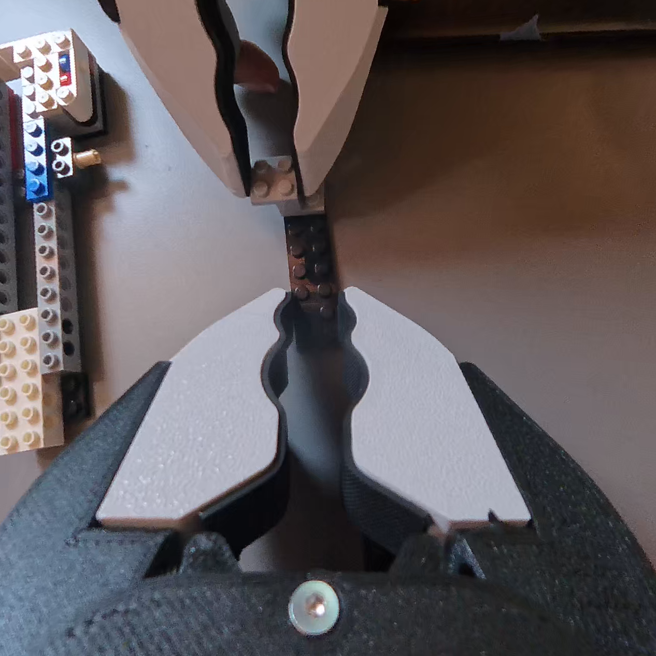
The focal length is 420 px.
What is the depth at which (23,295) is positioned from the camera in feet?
0.529

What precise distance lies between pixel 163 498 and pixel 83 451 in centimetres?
1.9

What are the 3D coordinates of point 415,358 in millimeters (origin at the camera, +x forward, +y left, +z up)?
(98, -20, -7)

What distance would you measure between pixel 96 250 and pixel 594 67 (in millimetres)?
199

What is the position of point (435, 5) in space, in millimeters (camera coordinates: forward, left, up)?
(153, -39, 119)

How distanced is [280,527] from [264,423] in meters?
0.074

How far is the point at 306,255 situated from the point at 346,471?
9.1 cm

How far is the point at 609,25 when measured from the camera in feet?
0.480

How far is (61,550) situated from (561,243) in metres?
0.157

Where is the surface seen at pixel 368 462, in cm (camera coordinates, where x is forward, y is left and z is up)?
(7.3, -0.7, -2.3)

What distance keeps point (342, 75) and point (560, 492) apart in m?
0.110

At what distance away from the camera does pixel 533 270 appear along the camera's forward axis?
144 millimetres

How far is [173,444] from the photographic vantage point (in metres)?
0.075

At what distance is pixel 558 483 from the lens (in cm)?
7.1

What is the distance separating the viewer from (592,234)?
144 millimetres

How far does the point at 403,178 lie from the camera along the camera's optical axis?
15.4 centimetres

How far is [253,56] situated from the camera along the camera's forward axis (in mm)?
152

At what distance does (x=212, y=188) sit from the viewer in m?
0.161
